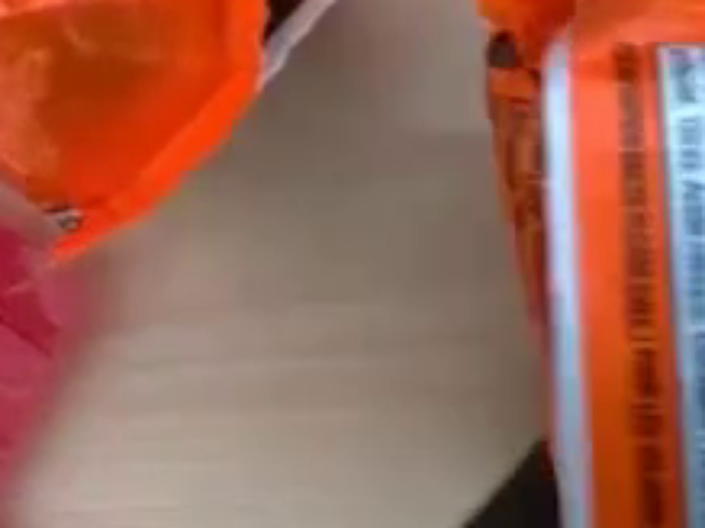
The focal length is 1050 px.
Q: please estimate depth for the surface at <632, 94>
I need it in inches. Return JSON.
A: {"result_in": 2.6}
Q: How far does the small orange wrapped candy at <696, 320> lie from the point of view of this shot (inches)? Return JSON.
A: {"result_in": 2.6}
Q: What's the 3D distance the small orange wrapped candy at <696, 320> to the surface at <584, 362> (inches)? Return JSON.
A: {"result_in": 0.3}
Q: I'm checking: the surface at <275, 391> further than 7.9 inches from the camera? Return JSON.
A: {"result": false}
